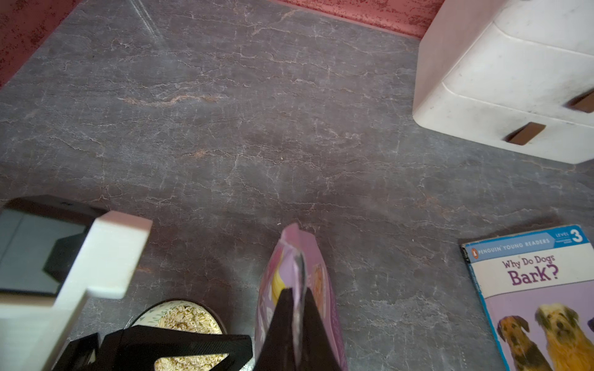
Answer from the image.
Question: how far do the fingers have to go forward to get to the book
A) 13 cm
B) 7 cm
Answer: A) 13 cm

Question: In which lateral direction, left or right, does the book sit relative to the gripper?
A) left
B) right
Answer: B) right

